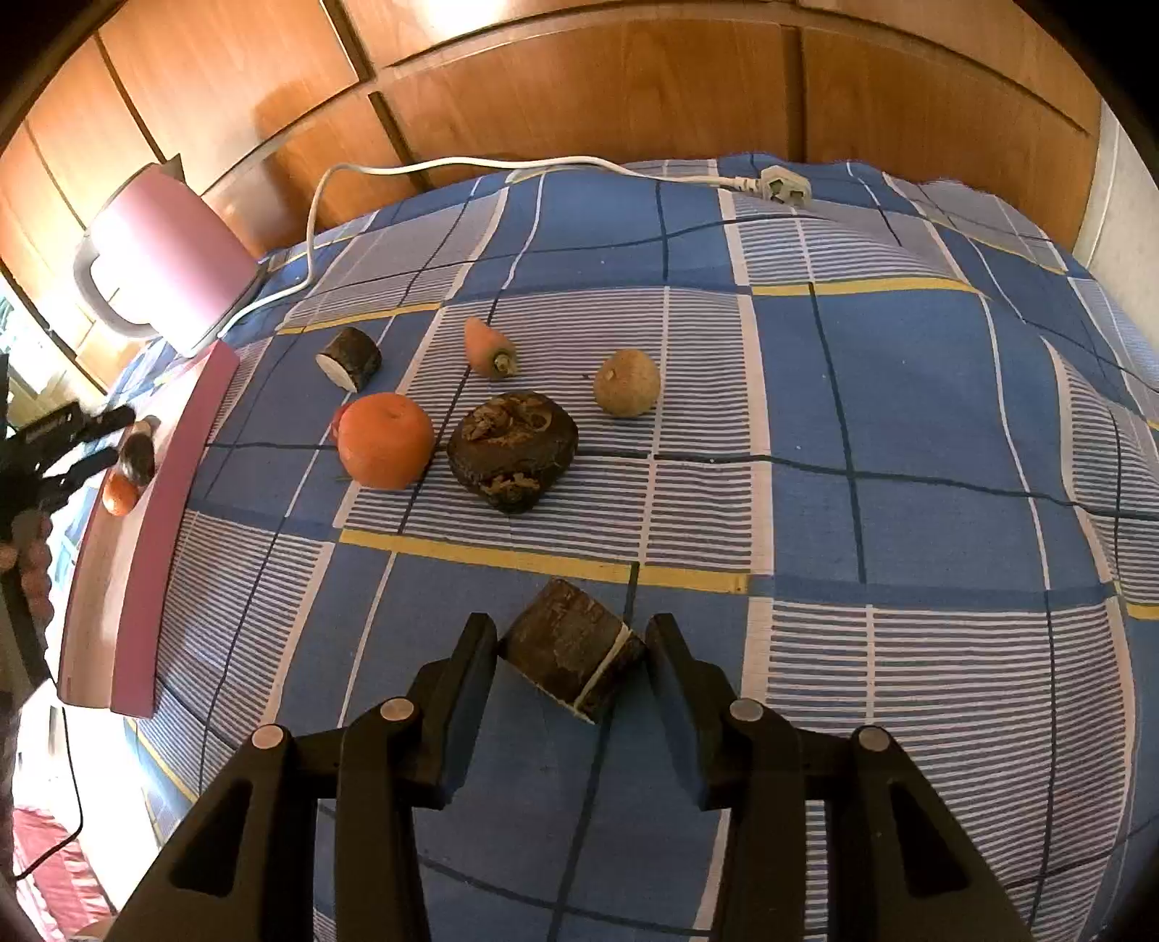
**Question:** To get the orange fruit located at (384, 430) out of the picture by the longest sideways route, do I slide it left or right?
**Answer:** Right

**Question:** Were the orange fruit located at (384, 430) exchanged with an item placed at the very middle of the picture, in which direction, left or right, would the item be carried?
**Answer:** Left

